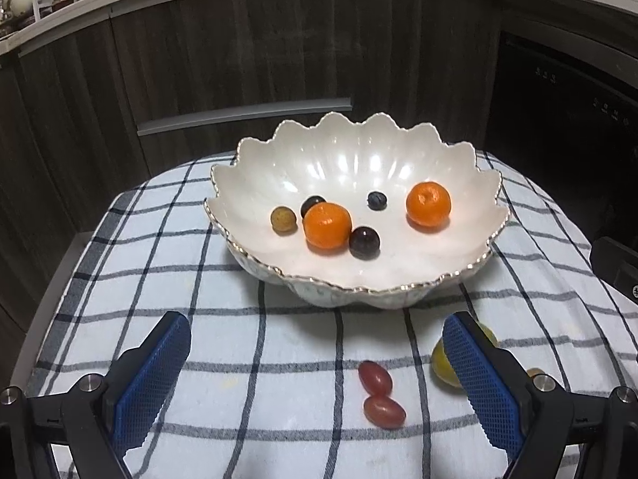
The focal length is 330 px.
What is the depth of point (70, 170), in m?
0.808
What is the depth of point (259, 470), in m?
0.162
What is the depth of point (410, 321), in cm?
25.0
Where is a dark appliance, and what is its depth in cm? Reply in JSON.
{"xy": [588, 119], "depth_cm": 44.7}
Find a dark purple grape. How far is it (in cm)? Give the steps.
Position in the image: (363, 241)
Endpoints: (364, 226), (364, 259)
Apparent span = 259 - 226 = 33 px
Real span ≈ 2.9 cm
Depth = focal length · real span / apparent span = 330 · 2.9 / 33 = 29.0 cm
